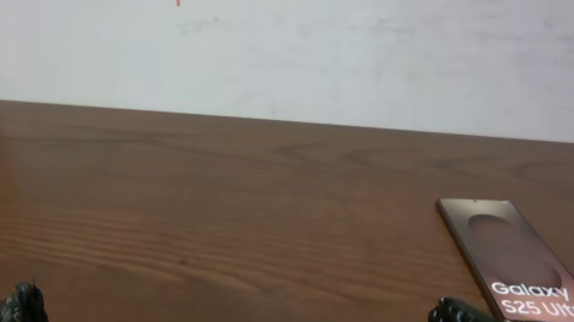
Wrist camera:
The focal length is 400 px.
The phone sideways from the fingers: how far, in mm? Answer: right: 229 mm
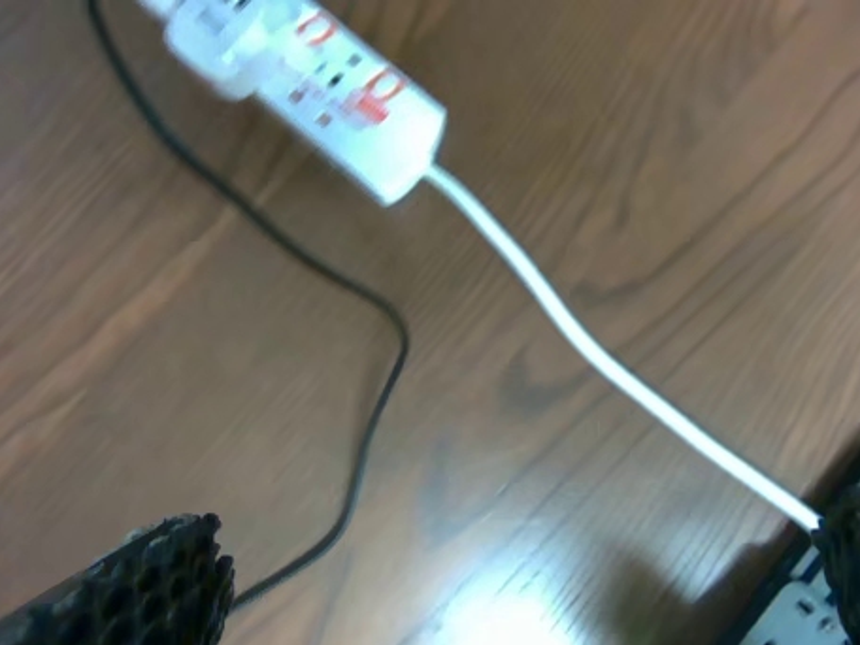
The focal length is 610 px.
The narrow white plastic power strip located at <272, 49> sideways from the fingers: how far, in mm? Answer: left: 134 mm
